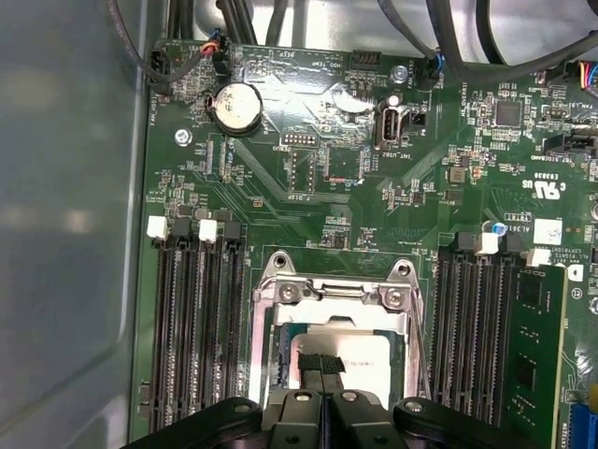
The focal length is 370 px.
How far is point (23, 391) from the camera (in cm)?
10.1
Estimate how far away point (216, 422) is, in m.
0.10
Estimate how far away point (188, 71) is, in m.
0.15
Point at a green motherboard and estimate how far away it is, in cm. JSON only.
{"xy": [314, 186], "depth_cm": 16.9}
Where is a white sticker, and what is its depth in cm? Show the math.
Position in the image: (547, 229)
Opposite edges: (533, 231), (562, 231)
Size in the image = 562 - 533 = 29 px
Real size ≈ 1.4 cm
Depth = focal length · real size / size in the image = 370 · 1.4 / 29 = 17.9 cm
